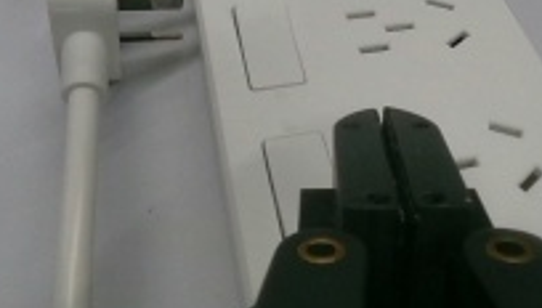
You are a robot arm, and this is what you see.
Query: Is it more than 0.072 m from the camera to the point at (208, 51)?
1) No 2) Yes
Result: 2) Yes
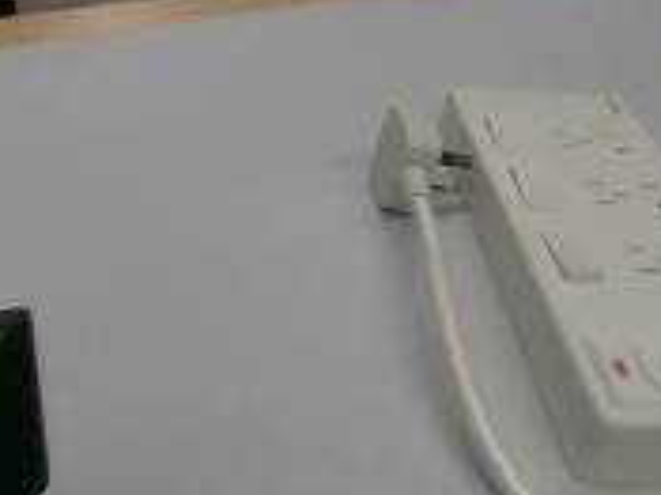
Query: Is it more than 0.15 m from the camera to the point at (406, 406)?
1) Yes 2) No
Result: 1) Yes
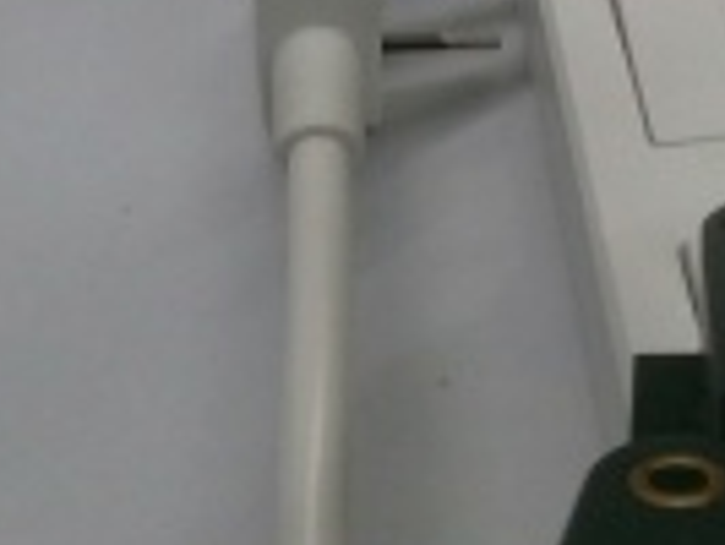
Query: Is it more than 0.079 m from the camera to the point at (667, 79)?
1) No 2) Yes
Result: 2) Yes
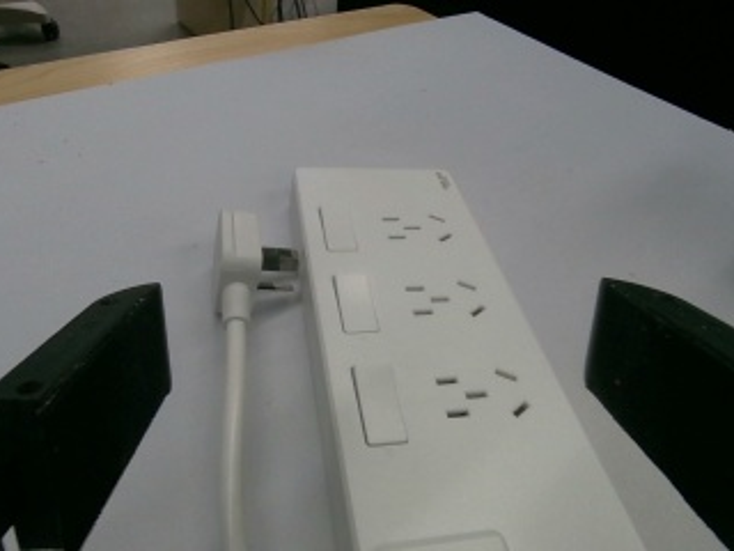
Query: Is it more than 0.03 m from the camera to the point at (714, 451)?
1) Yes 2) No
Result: 1) Yes
